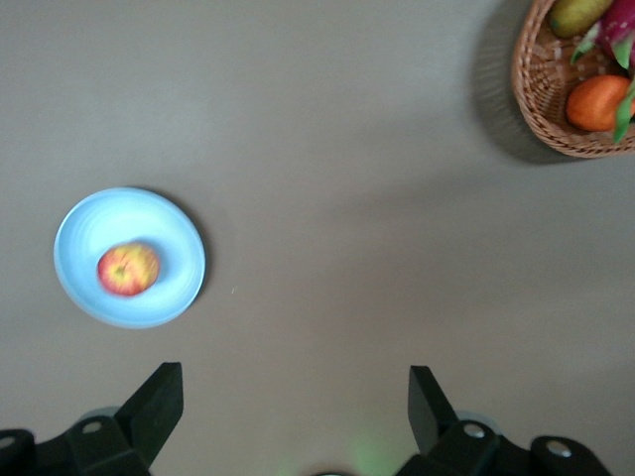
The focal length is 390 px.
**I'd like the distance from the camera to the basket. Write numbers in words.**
Five hundred thirteen millimetres.

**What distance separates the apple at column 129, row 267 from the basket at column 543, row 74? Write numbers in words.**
Six hundred three millimetres.

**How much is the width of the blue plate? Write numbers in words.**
Two hundred millimetres.

